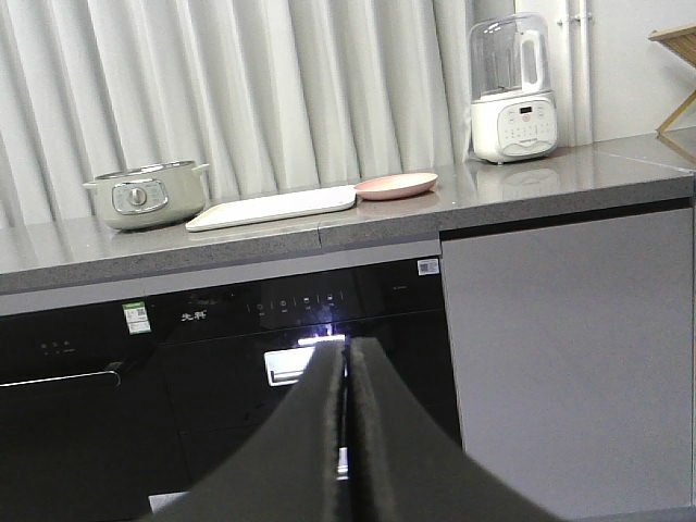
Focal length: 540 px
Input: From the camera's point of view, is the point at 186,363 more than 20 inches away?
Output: Yes
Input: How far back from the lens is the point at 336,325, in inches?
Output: 42.8 inches
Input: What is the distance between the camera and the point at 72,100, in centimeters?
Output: 163.1 centimeters
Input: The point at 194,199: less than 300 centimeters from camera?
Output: Yes
